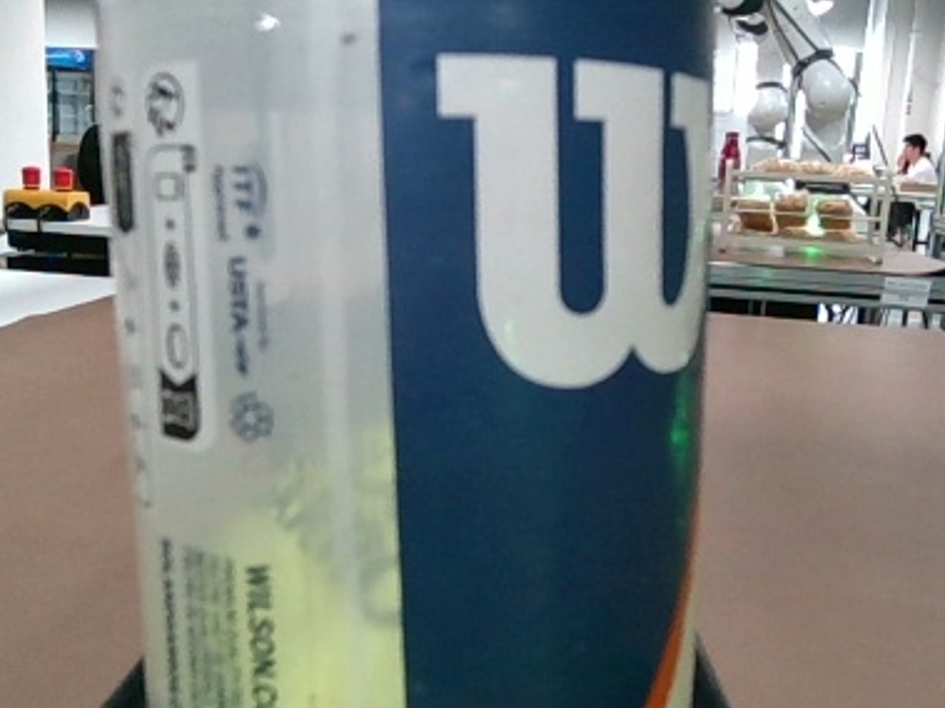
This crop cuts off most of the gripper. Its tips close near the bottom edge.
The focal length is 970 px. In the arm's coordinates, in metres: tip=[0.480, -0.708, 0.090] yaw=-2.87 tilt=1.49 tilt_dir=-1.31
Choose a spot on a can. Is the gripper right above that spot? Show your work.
Can: pixel (405, 48)
Going straight down, the gripper lands: below the image
Gap right in the image ~ -0.001 m
Gap up in the image ~ -0.067 m (measured parallel to the ground, though from here the point appears above the landing spot)
Image right, in the arm's axes = (cos(yaw), sin(yaw)) = (cos(-2.87), sin(-2.87)) = (-0.963, -0.268)
Image up, in the arm's axes = (-sin(yaw), cos(yaw)) = (0.268, -0.963)
Move = gap right * image right + gap up * image up = -0.001 * (-0.963, -0.268) + (-0.067) * (0.268, -0.963) = (-0.017, 0.065) m
New position = tip + move = (0.480, -0.708) + (-0.017, 0.065) = (0.463, -0.643) m
Distance to move = sqrt((-0.017)**2 + 0.065**2) = 0.067 m
Lined up (within 0.02 m)? 0.067 >= 0.02, so no
